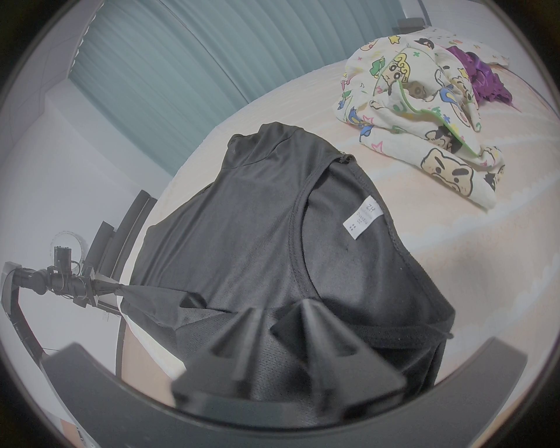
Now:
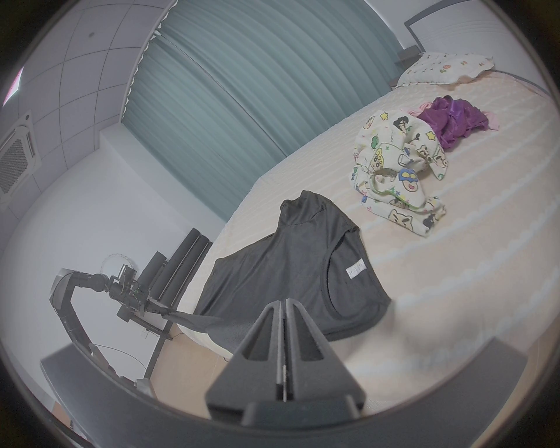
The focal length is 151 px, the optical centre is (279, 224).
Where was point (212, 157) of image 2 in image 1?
[162, 105]
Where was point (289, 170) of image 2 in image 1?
[249, 114]
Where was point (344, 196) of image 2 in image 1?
[326, 131]
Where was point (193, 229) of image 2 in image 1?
[142, 192]
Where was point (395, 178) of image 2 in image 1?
[435, 97]
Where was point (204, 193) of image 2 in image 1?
[154, 148]
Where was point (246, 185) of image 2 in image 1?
[201, 137]
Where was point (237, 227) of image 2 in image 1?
[179, 183]
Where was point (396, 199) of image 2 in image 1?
[440, 132]
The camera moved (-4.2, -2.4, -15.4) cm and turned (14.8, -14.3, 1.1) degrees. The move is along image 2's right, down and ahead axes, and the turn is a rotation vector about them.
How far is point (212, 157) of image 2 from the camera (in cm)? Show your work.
Same point in image 1: (162, 105)
Lens distortion: too large to triangulate
Estimated depth ≈ 190.6 cm
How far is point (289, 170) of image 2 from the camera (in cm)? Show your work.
Same point in image 1: (249, 114)
Lens distortion: too large to triangulate
Estimated depth ≈ 96.1 cm
